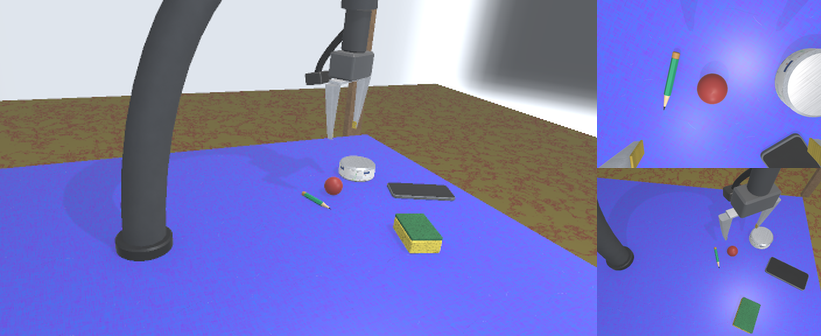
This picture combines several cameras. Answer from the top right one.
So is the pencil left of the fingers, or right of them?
left
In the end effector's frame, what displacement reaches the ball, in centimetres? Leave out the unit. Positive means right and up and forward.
-0.6, 0.8, 9.9
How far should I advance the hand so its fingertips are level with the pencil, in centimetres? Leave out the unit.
13.0
